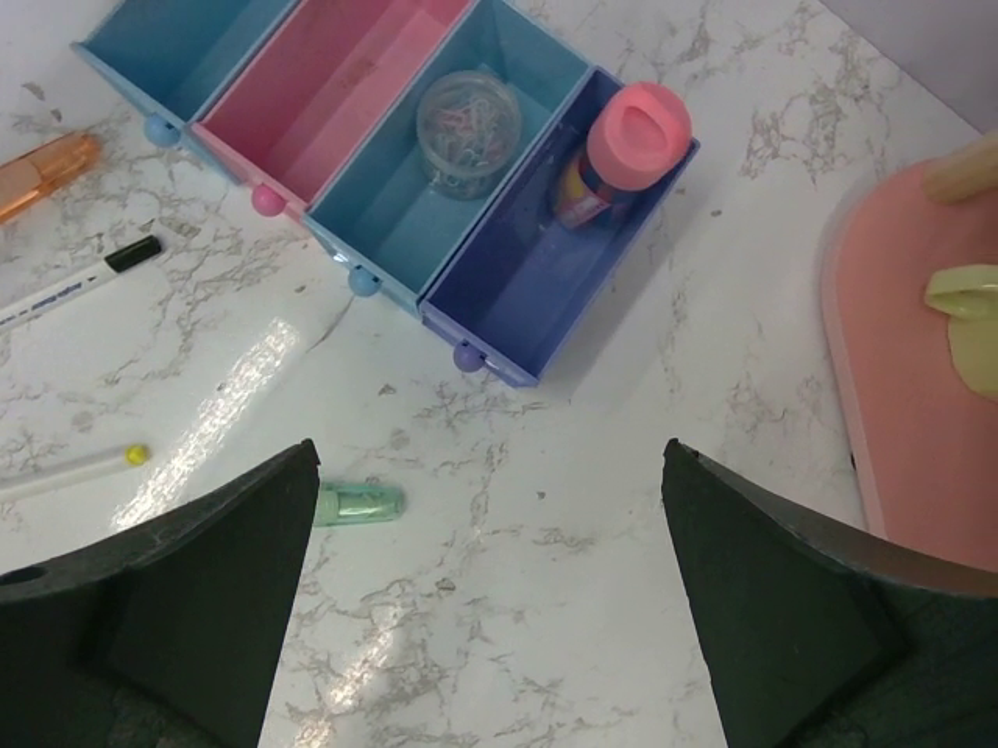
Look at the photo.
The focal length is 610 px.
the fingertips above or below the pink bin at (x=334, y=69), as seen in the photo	below
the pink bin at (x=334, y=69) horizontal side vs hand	left
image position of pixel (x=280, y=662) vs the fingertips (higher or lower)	lower
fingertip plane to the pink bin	327 mm
